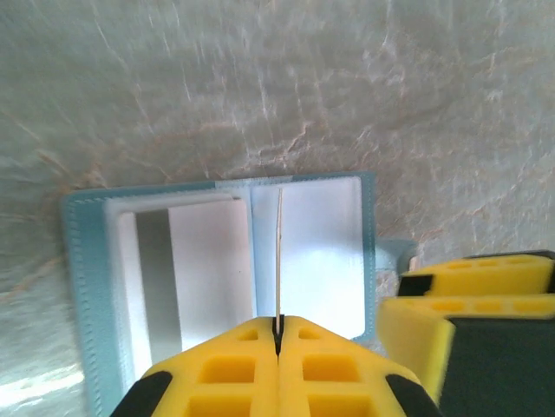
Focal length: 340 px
Q: Please give distance of the point at (408, 19) from the point at (297, 199). Measure in centimeters. Answer in a sentence.
A: Measured point to point, the point at (408, 19) and the point at (297, 199) are 14.8 centimeters apart.
Q: Depth to the point at (297, 199), please. Measure in centimeters. Answer in a sentence.
A: The distance from the camera to the point at (297, 199) is 16.9 centimeters.
Q: Quick one: depth of the point at (220, 84)? Measure in centimeters. Answer in a sentence.
A: The camera depth at the point at (220, 84) is 15.1 centimeters.
Q: how far away is the point at (414, 167) from the camera in this shot
Measure in centimeters. Answer in a sentence.
A: The depth of the point at (414, 167) is 23.4 centimeters.
